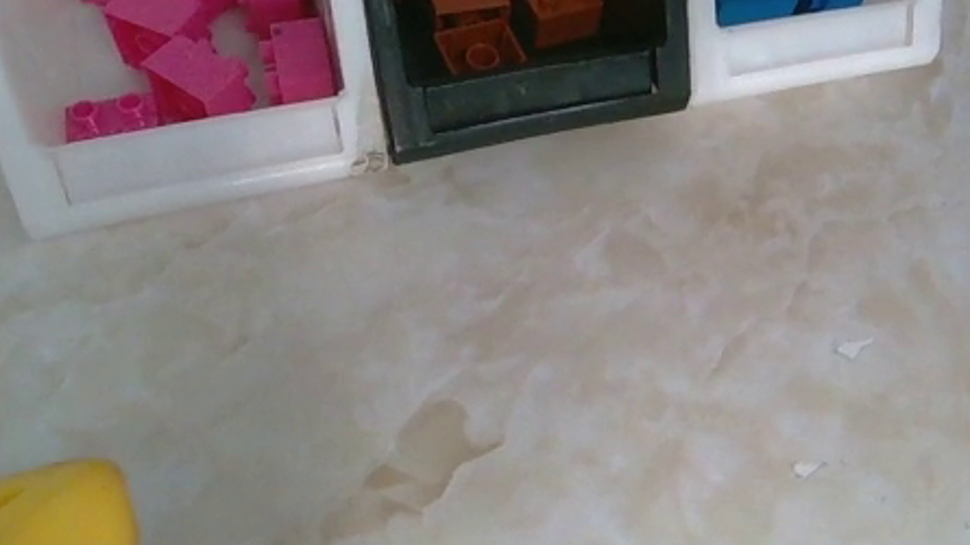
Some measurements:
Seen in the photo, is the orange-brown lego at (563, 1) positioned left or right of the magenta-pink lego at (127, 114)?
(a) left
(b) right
b
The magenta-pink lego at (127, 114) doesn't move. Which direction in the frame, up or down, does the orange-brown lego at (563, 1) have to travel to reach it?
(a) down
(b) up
a
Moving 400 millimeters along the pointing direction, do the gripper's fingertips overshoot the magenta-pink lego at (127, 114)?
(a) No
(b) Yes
b
